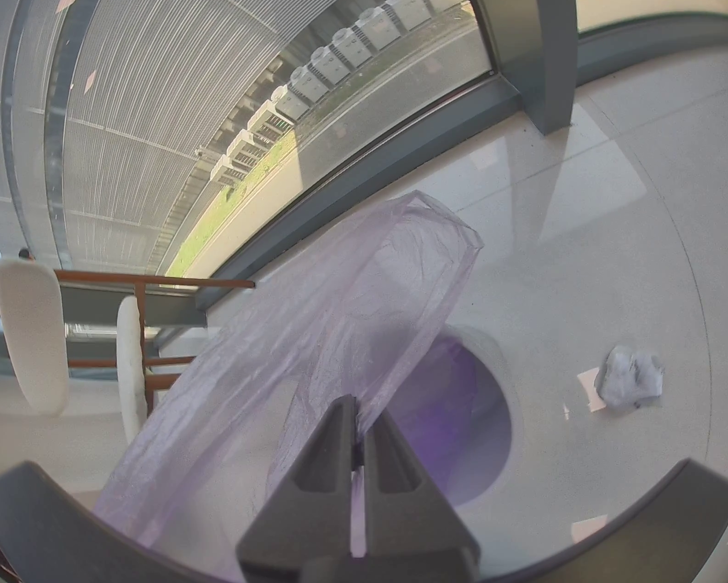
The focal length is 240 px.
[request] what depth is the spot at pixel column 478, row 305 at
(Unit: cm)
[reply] Approx. 40.7 cm.
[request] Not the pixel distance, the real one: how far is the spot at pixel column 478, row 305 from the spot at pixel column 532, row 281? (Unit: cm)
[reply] Approx. 10.5 cm.
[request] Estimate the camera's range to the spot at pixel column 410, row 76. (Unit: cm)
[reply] Approx. 35.0 cm.
